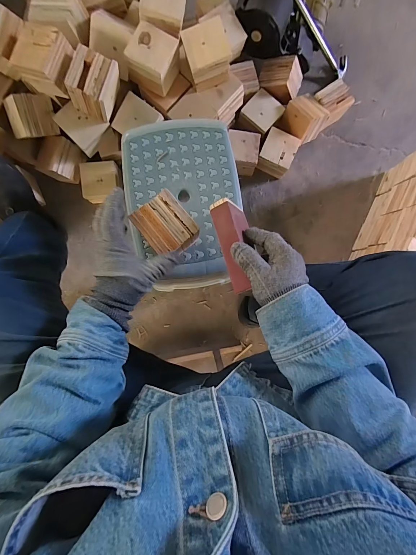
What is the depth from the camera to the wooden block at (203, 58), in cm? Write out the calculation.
Edges: (197, 23), (217, 85)
Real size parallel to the image plane ≈ 15.2 cm
Apparent size = sqrt((217 - 197)^2 + (85 - 23)^2) = 65 px
Focal length ≈ 270 px
Distance = focal length * real size / apparent size = 270 * 15.2 / 65 = 63.1 cm
